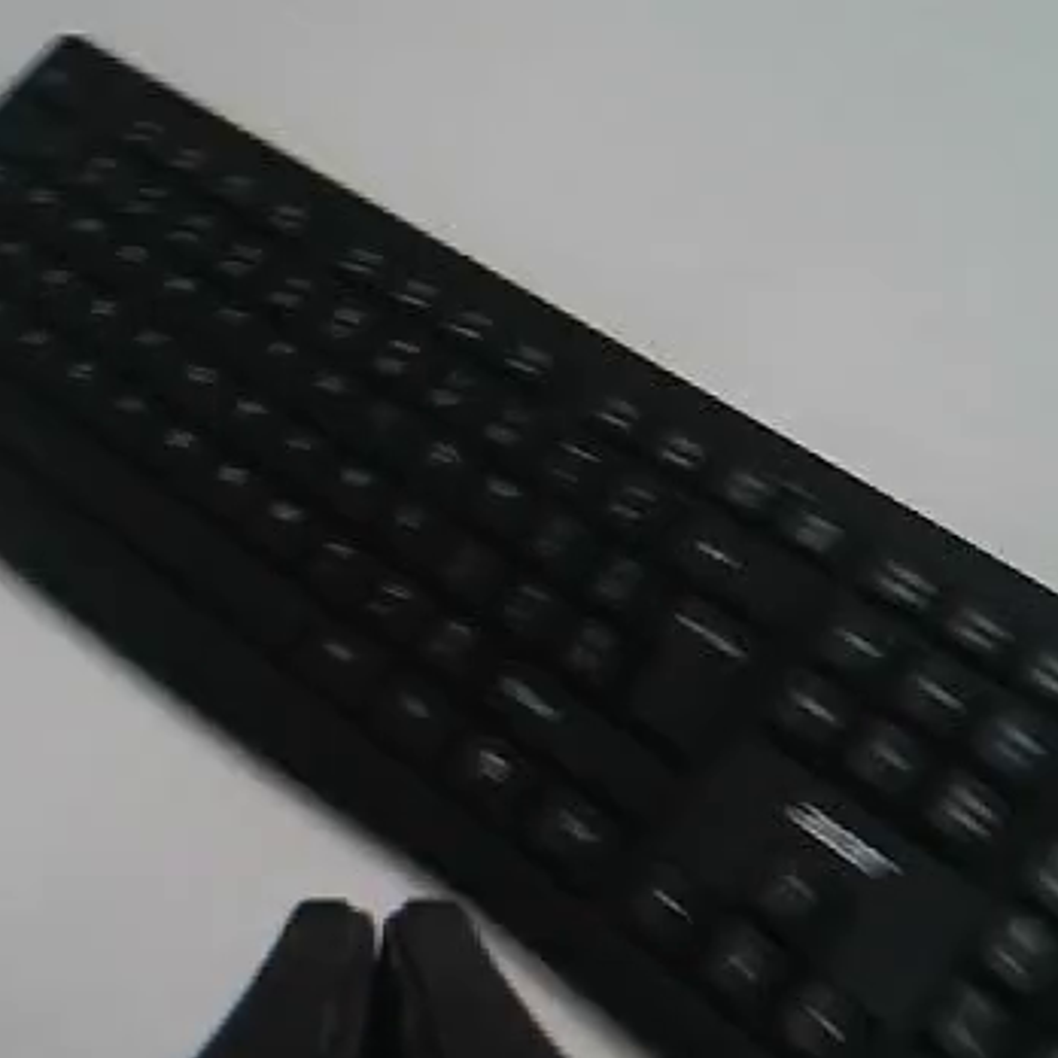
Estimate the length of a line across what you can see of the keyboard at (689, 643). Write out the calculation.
Physical size ~ 13.6 cm
Opposite edges: (484, 903), (829, 467)
Size in pixels = sqrt((829 - 484)**2 + (903 - 467)**2) = 556 px
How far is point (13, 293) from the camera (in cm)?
42.8
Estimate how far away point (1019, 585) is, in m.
0.345
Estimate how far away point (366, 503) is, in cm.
38.0
